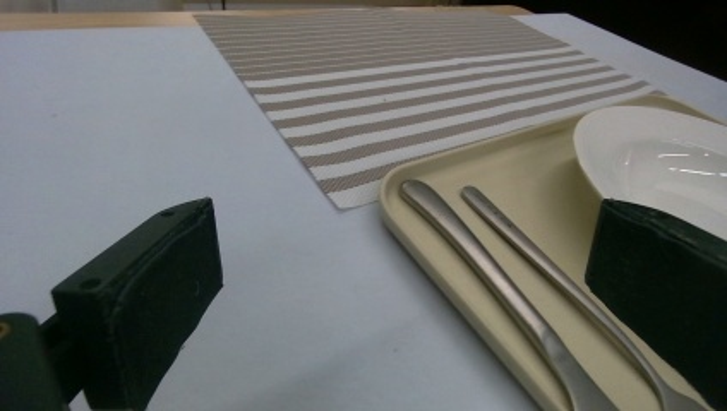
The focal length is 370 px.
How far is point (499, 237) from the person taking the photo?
203mm

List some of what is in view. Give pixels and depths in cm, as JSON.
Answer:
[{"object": "knife", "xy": [480, 257], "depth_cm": 18.1}]

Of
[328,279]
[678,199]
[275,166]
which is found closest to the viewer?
[328,279]

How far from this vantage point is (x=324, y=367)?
0.466 ft

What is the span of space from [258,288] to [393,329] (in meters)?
0.06

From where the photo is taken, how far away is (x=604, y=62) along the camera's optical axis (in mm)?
469

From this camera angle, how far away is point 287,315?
0.507 ft

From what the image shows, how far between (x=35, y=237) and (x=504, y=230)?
22.6 centimetres

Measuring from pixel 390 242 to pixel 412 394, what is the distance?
75mm

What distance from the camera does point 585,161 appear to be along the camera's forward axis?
0.688ft

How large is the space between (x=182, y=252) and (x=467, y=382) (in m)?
0.12

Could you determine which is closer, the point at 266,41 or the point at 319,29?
the point at 266,41

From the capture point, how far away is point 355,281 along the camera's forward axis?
0.17 meters

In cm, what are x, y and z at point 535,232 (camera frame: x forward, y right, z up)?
(21.1, 9.9, -1.6)

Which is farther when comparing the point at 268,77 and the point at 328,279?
the point at 268,77

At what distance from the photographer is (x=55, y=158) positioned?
0.20m

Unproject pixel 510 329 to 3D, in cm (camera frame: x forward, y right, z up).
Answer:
(16.1, 6.5, -5.4)

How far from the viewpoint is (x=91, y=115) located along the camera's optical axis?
226 millimetres
